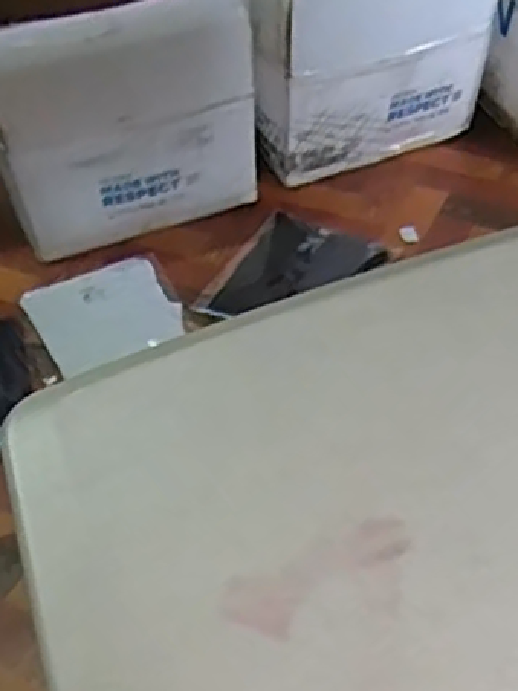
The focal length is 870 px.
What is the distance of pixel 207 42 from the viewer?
1.29m

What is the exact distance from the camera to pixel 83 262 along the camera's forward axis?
1.52 m

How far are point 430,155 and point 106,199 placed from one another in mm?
632

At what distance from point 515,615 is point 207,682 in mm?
135

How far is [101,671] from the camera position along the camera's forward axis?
367mm

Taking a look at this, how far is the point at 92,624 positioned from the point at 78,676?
0.073 ft

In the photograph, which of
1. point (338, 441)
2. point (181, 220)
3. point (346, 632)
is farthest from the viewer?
point (181, 220)

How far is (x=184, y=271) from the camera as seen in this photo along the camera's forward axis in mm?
1470

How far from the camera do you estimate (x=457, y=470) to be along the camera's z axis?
0.41 metres

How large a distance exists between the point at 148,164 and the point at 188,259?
0.562 feet

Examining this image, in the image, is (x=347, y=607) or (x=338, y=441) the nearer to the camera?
(x=347, y=607)

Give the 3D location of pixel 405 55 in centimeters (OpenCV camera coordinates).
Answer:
(25.0, -48.8, 146.3)

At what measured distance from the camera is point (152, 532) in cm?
40.4

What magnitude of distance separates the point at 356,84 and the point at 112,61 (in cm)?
43.5

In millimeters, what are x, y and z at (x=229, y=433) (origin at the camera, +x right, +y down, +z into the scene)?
(-14, 44, 436)

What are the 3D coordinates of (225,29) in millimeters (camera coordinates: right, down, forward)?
(-47, -462, 1287)

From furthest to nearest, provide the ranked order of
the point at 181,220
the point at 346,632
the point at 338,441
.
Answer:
the point at 181,220 → the point at 338,441 → the point at 346,632

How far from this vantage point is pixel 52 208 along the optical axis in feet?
4.66

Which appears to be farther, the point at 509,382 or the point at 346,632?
the point at 509,382

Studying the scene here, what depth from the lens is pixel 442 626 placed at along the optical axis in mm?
369

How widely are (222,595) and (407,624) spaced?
8.2 centimetres

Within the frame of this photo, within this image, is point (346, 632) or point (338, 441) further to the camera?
point (338, 441)

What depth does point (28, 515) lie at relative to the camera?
1.379 feet
